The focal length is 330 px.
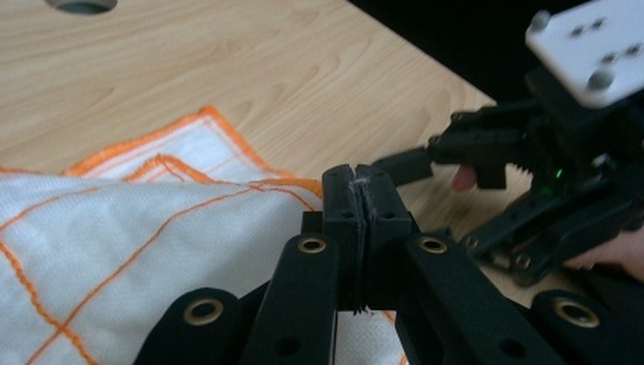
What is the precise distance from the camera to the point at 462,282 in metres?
0.060

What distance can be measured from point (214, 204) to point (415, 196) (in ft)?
0.467

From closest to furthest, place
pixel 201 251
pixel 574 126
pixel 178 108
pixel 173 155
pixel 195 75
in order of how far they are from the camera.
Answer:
pixel 574 126
pixel 201 251
pixel 173 155
pixel 178 108
pixel 195 75

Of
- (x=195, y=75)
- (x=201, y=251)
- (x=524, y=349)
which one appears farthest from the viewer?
(x=195, y=75)

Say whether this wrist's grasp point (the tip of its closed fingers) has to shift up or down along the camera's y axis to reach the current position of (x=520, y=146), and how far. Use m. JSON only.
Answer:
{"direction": "up", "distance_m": 0.027}

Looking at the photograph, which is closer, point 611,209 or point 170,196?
point 611,209

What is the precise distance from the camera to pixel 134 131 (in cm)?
20.7

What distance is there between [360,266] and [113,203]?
152 millimetres

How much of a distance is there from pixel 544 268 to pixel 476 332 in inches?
4.91

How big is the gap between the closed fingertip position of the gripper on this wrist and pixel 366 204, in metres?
0.028

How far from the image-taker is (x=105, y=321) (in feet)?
0.472

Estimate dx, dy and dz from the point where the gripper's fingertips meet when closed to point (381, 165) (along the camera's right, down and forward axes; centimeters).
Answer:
(2.8, -1.9, 9.7)

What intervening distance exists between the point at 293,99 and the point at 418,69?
0.160 m

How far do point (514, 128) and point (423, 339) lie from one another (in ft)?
0.546

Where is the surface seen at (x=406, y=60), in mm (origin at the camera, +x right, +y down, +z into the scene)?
(90, -132, 354)

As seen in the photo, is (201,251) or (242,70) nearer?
(201,251)

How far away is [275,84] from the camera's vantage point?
10.70 inches

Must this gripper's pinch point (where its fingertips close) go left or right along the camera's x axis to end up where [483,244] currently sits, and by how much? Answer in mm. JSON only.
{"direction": "right", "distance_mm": 66}

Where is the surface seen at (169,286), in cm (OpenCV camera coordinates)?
(-7.0, 4.7, 14.9)

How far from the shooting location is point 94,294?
0.488 ft

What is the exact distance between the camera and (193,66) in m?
0.257

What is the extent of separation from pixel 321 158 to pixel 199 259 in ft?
0.371

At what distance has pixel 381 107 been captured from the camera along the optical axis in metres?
0.294

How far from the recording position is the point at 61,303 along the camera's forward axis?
0.145 m

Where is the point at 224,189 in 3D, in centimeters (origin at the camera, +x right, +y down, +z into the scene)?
(-5.5, 0.4, 18.4)

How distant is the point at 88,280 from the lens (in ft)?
0.498

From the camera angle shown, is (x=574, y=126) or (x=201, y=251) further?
(x=201, y=251)
